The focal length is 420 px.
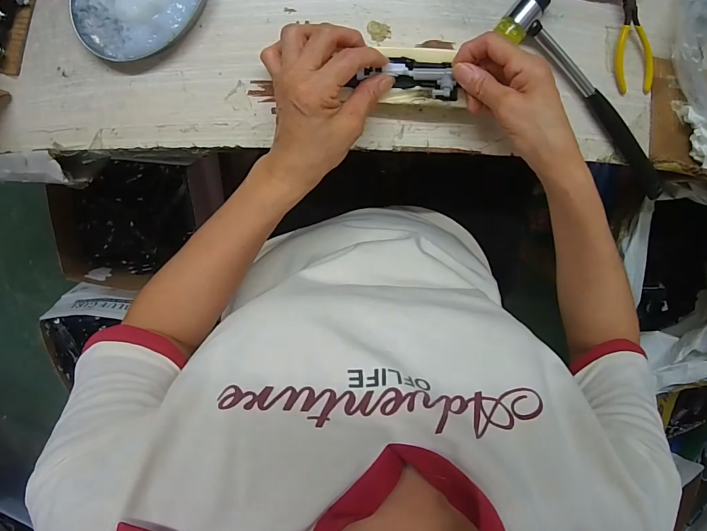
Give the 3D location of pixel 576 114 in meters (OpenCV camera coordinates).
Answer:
(0.205, -0.124, 0.318)

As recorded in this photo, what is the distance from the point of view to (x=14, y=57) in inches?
11.40

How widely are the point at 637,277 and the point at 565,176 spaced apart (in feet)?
1.09

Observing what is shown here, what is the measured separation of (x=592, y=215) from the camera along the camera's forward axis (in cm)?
26.8

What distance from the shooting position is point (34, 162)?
335 millimetres

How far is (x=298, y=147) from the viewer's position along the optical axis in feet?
0.88

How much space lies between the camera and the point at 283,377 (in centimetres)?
21.7

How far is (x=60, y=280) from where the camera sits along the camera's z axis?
107.8 cm

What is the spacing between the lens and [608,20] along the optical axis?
0.949ft

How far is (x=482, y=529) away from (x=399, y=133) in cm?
28.7

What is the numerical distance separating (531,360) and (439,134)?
7.58 inches

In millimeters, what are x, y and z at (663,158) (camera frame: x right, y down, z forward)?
(318, -89, 326)

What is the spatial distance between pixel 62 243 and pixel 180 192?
1.184 feet

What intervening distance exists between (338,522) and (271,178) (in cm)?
22.3

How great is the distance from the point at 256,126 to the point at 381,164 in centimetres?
26.1

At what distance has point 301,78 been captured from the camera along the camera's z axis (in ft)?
0.81

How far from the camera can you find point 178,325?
0.31 meters

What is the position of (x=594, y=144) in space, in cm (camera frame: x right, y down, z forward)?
(22.7, -10.0, 32.8)
